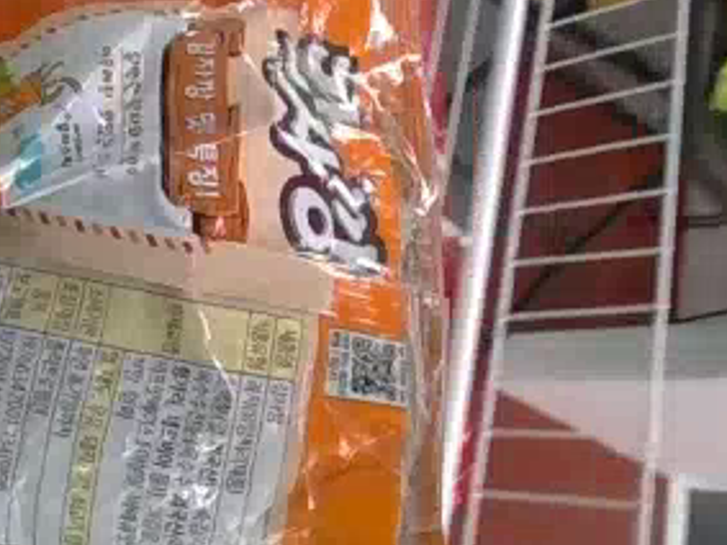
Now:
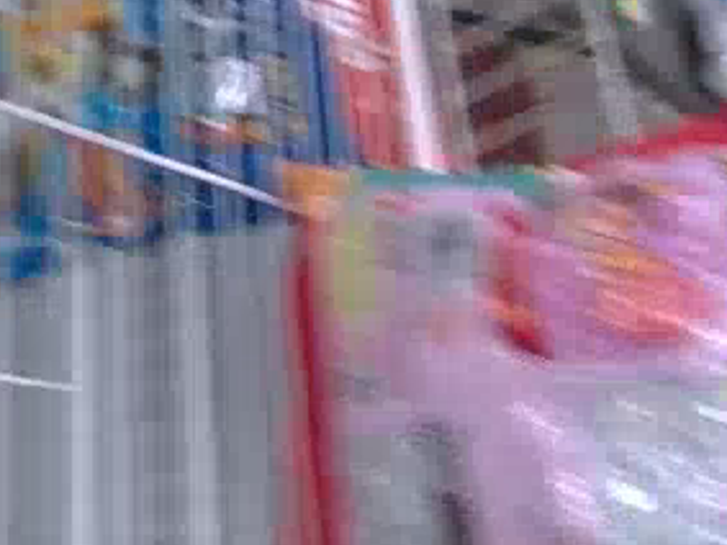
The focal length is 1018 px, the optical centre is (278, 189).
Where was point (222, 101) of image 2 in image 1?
hidden
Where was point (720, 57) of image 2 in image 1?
out of view
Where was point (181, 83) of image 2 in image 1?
hidden
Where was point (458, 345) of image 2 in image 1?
out of view
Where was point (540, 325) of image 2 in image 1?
out of view
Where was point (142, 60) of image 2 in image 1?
hidden
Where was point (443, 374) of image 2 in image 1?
out of view
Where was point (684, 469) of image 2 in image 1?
out of view
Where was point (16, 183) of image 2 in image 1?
hidden
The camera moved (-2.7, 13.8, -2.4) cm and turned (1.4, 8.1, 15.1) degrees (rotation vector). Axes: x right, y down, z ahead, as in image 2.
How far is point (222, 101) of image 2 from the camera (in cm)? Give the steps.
Match in image 1: hidden, so can't triangulate
Estimated depth ~ 46.7 cm
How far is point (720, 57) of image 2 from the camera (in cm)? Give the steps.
Match in image 1: out of view, so can't triangulate
Estimated depth ~ 147.8 cm
